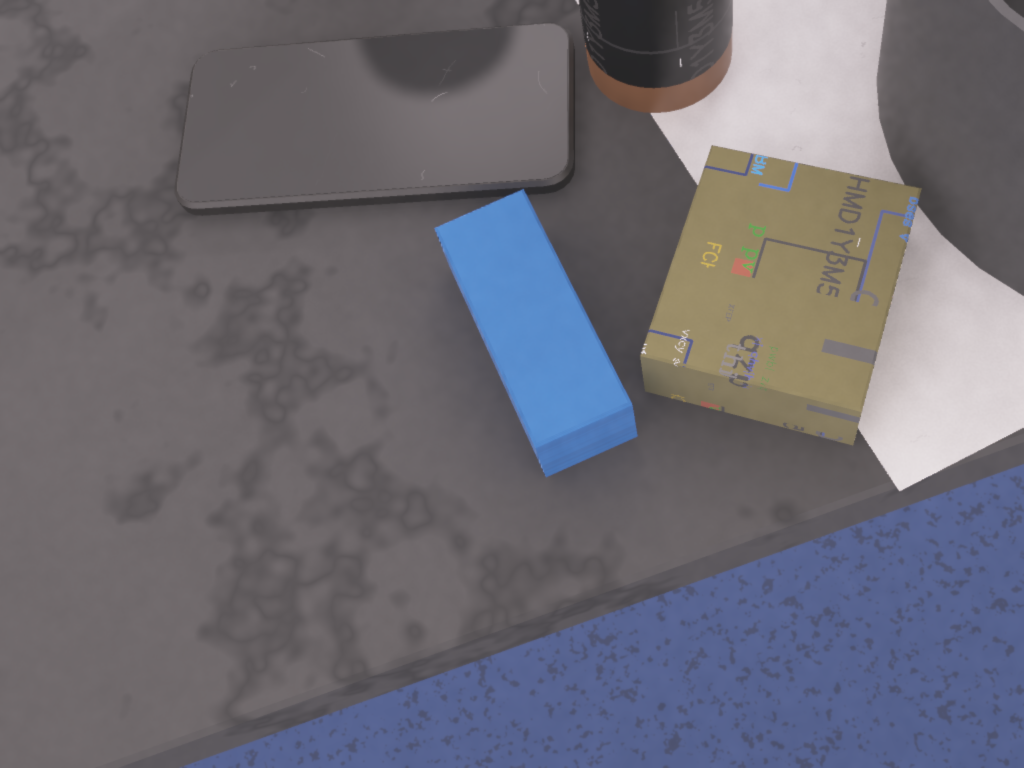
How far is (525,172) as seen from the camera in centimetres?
45.9

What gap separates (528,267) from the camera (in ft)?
1.379

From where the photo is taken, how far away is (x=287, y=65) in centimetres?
49.5

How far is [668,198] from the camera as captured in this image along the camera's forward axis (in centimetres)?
45.6

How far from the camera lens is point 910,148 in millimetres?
425

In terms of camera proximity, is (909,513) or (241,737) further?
(909,513)

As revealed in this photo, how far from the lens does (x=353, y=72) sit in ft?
1.603

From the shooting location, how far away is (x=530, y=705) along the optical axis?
3.949 ft

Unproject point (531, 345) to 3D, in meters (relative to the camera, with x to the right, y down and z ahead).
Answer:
(0.006, -0.012, 0.409)

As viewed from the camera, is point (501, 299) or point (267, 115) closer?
point (501, 299)

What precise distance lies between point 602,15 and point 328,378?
154mm

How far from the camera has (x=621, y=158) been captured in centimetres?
46.6

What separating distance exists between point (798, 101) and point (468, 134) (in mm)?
119

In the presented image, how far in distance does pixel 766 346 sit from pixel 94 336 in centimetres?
24.0

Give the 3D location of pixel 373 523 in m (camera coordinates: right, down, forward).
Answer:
(-0.045, 0.046, 0.423)

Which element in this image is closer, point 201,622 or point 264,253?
point 201,622

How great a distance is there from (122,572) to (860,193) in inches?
10.64
